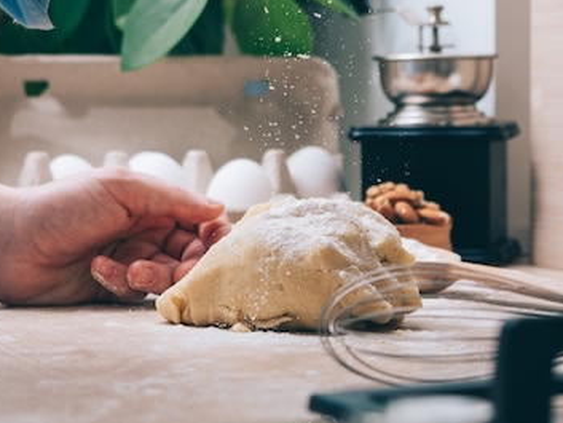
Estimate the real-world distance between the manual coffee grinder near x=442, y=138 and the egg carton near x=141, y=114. 30.7 cm
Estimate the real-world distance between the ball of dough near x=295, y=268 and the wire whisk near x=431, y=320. 9.0 cm
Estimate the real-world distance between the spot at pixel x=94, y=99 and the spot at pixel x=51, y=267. 58.2 cm
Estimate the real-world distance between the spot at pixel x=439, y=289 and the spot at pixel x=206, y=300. 17.5 cm
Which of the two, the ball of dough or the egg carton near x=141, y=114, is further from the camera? the egg carton
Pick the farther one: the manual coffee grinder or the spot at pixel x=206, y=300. the manual coffee grinder
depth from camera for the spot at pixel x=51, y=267 111.8 cm
